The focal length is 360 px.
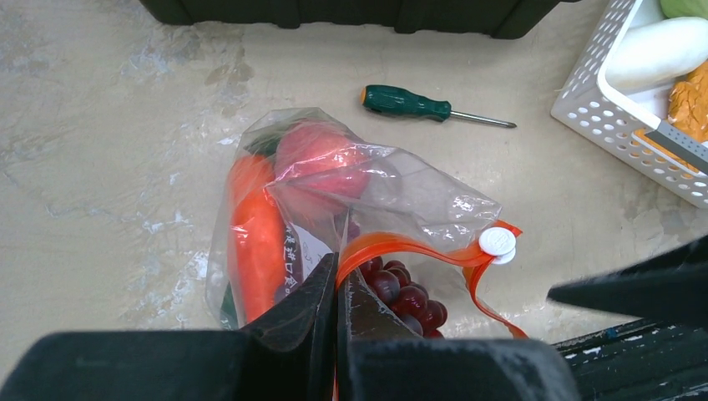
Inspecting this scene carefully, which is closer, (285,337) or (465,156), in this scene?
(285,337)

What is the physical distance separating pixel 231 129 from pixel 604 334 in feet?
1.373

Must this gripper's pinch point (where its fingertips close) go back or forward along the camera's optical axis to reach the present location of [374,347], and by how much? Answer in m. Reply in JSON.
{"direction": "back", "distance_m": 0.116}

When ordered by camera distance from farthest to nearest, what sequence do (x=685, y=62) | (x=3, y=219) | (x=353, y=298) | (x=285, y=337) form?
(x=685, y=62) → (x=3, y=219) → (x=353, y=298) → (x=285, y=337)

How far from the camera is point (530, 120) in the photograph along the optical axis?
0.374 metres

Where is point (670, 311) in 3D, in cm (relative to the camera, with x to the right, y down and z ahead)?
(15.5, 5.4, 17.7)

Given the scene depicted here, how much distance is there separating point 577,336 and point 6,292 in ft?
1.737

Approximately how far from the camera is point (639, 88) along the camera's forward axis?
37.3 centimetres

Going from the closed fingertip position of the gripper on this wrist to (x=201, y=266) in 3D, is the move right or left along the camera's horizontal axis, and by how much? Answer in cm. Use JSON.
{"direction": "left", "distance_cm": 13.7}

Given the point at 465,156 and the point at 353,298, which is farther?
the point at 465,156

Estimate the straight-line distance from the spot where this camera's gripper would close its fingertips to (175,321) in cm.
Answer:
24.9

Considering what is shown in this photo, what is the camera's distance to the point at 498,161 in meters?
0.366

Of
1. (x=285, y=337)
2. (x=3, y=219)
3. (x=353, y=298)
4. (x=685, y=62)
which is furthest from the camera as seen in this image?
(x=685, y=62)

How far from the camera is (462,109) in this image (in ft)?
1.213

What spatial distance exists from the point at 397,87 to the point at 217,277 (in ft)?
0.803

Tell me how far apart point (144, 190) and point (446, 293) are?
301 mm

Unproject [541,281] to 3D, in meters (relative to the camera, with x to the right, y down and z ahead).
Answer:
(0.181, 0.079, 0.355)

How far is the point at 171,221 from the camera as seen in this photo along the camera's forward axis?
332 mm

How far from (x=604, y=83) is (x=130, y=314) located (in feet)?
1.489

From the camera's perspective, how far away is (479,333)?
1.130ft

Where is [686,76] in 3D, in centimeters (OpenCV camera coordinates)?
(34.7, -13.3, 37.7)

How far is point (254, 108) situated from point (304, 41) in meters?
0.086

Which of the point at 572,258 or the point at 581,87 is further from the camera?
the point at 572,258

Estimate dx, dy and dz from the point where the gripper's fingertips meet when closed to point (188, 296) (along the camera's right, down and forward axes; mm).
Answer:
(-148, 61, 177)

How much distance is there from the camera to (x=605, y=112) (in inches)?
12.70

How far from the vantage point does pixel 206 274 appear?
329mm

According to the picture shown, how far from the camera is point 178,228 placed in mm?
332
